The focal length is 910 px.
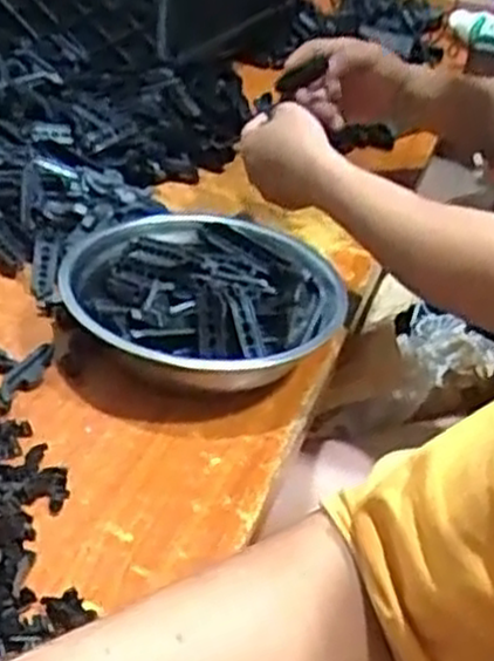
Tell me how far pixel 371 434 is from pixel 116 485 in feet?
1.158

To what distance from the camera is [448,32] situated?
1.443 m

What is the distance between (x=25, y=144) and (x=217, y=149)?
0.722 feet

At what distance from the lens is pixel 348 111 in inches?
36.86

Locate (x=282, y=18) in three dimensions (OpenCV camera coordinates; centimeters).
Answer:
(4.9, -44.6, 135.5)

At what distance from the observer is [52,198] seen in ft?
2.735

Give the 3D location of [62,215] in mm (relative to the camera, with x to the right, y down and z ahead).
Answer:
(-166, -103, 818)

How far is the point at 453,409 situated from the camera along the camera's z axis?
0.878 meters

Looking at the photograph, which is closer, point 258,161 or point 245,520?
point 245,520

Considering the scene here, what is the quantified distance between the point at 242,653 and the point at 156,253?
41.7 centimetres

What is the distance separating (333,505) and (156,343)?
26.4cm

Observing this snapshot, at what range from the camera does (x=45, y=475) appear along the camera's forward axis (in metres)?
0.558

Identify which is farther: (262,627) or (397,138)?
(397,138)

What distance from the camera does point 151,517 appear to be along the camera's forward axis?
0.547 meters

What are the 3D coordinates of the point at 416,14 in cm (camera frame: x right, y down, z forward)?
(24.7, -46.2, 140.6)

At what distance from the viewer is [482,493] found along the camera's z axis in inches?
12.50

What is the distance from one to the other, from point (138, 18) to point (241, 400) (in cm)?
66.9

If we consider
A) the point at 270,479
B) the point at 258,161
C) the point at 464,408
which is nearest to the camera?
the point at 270,479

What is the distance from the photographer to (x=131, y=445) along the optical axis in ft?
1.979

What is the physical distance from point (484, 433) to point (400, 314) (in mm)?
478

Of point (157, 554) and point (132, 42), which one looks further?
point (132, 42)

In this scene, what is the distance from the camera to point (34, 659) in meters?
0.298

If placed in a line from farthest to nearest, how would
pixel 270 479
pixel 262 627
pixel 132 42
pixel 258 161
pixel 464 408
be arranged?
pixel 132 42
pixel 464 408
pixel 258 161
pixel 270 479
pixel 262 627
